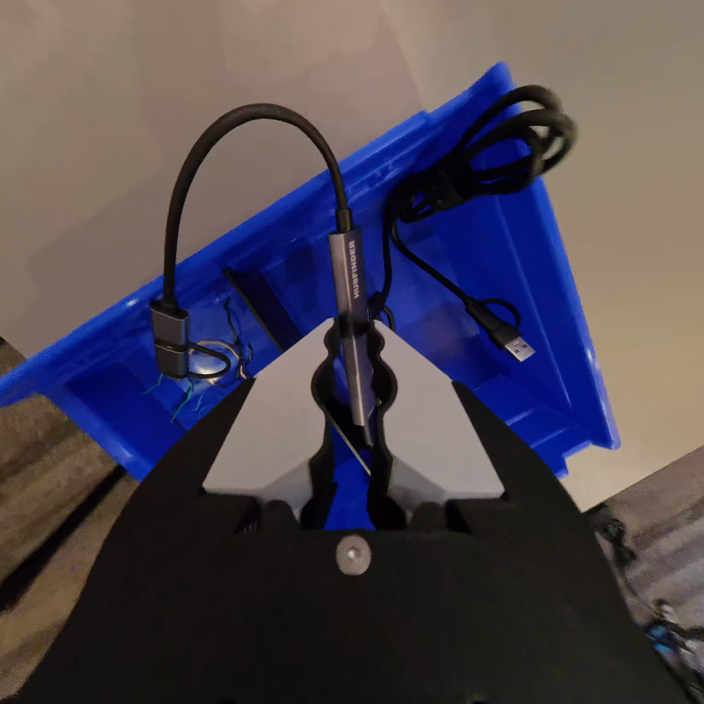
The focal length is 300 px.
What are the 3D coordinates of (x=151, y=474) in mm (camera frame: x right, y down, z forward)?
(-45, 27, 66)

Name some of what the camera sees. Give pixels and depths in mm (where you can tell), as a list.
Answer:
- grey plug [170,339]: 142 mm
- silver connector [518,348]: 188 mm
- short black lead [228,125]: 101 mm
- bin [525,304]: 179 mm
- bundled black cable [506,160]
- hub [348,289]: 131 mm

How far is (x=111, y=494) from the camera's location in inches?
42.65

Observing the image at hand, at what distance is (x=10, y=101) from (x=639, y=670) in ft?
1.137

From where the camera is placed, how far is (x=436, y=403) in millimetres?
86

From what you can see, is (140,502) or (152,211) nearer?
(140,502)

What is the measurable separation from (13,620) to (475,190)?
2.145 metres

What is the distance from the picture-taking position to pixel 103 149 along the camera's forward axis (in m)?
0.193

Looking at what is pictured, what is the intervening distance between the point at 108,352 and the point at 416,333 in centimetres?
22.0

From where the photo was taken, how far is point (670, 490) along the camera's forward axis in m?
1.322

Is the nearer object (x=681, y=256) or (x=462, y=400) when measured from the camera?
(x=462, y=400)

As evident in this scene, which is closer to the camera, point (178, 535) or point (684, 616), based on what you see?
point (178, 535)

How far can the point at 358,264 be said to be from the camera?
129 mm

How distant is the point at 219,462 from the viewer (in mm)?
69

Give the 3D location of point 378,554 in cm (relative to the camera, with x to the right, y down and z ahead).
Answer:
(0.5, 3.4, 5.0)

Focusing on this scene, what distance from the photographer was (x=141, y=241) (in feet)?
0.693

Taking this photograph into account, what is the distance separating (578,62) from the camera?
204 mm

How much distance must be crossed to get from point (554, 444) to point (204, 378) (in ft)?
0.873
